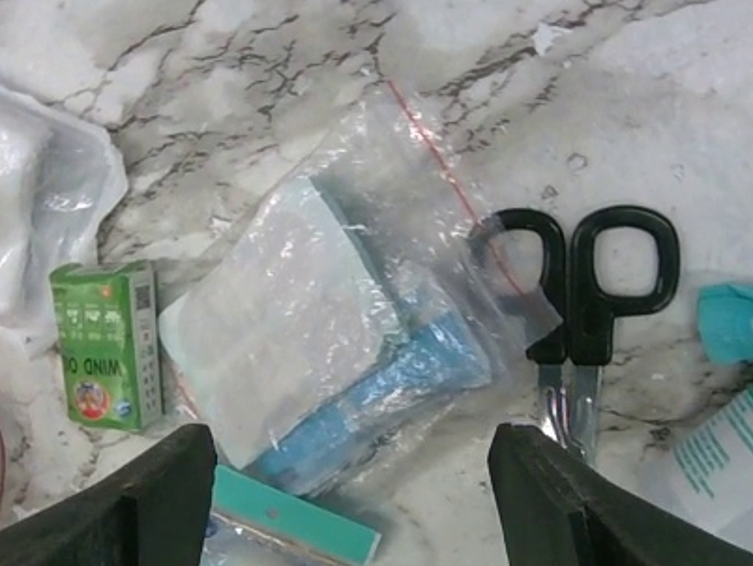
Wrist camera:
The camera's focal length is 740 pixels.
Question: Teleop here, how wide is the green box so I can set the jaws?
Answer: 3.4 centimetres or so.

Question: In this picture, how far from the camera is the green box?
Answer: About 25.6 centimetres.

Question: Before I go further, how long is the green box?
Answer: I'd put the green box at 5.7 centimetres.

